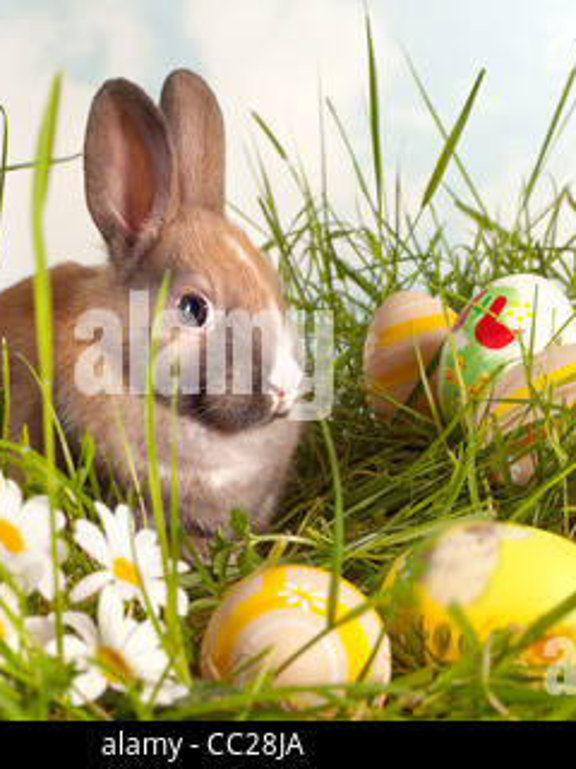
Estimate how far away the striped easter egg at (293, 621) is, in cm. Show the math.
Edge pixels: (201, 644), (390, 645)
True span ≈ 4.1 cm
Apparent span = sqrt((390 - 201)^2 + (645 - 644)^2) = 189 px
Focal length ≈ 1170 px
Distance = focal length * true span / apparent span = 1170 * 4.1 / 189 = 25.4 cm
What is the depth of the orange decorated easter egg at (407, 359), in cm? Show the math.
Edge pixels: (419, 292), (389, 415)
True span ≈ 4.5 cm
Apparent span = sqrt((419 - 389)^2 + (415 - 292)^2) = 127 px
Distance = focal length * true span / apparent span = 1170 * 4.5 / 127 = 41.5 cm
